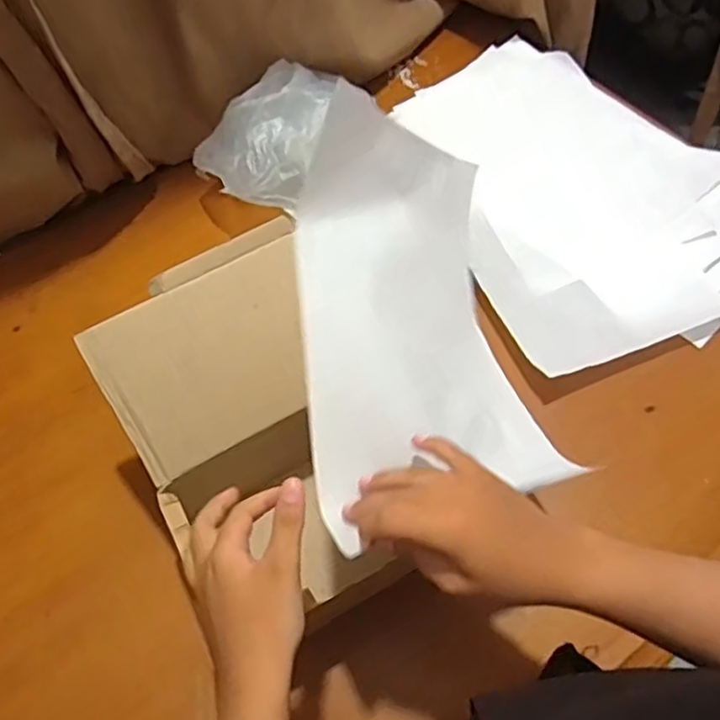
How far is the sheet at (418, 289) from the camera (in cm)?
50.9
